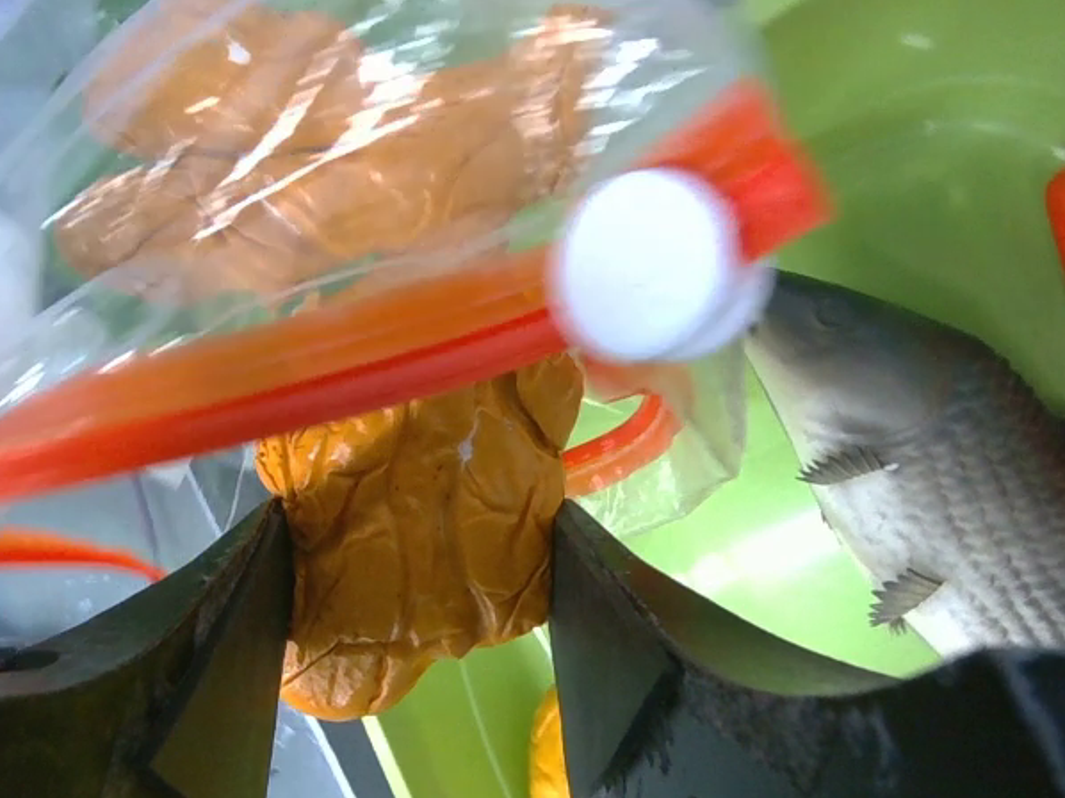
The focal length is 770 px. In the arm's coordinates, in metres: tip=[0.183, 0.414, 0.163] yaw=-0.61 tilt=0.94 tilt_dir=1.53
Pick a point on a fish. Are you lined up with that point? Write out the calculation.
Fish: at (985, 526)
Going straight down, the gripper lands at: (677, 426)
Gap right in the image ≈ 0.089 m
Gap up in the image ≈ -0.014 m
Image right, in the arm's axes = (cos(yaw), sin(yaw)) = (cos(-0.61), sin(-0.61)) = (0.820, -0.573)
Image up, in the arm's axes = (-sin(yaw), cos(yaw)) = (0.573, 0.820)
Move = gap right × image right + gap up × image up = 0.089 × (0.820, -0.573) + (-0.014) × (0.573, 0.820) = (0.065, -0.062) m
Goal = tip + move = (0.183, 0.414) + (0.065, -0.062) = (0.248, 0.352) m
Distance to move = √(0.065² + (-0.062)²) = 0.090 m
Lined up (within 0.02 m)? 0.090 ≥ 0.02, so no
